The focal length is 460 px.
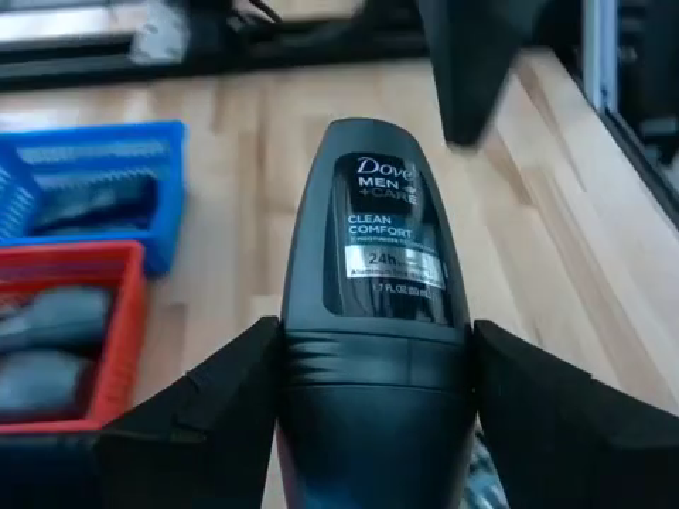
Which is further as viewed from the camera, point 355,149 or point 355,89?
point 355,89

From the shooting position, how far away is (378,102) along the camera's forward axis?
427 millimetres

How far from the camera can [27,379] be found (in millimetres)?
239

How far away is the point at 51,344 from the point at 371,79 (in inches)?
13.81

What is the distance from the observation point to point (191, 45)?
0.45 metres

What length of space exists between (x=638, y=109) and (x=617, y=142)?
0.10 meters

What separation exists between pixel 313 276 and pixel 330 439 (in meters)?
0.03

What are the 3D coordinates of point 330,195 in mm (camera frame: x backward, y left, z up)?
(-109, 2, 14)

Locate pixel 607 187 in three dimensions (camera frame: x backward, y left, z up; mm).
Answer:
(-362, -211, 53)

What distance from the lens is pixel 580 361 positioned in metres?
0.28

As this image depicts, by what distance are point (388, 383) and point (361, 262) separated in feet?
0.09

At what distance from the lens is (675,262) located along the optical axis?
319 mm

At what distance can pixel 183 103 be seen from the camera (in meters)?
0.43

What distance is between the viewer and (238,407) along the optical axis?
69 millimetres

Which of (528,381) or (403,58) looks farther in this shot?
(403,58)

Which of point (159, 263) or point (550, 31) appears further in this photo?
point (550, 31)

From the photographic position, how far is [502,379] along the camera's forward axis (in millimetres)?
84

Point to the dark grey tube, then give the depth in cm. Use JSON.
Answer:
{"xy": [381, 269], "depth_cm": 9.9}
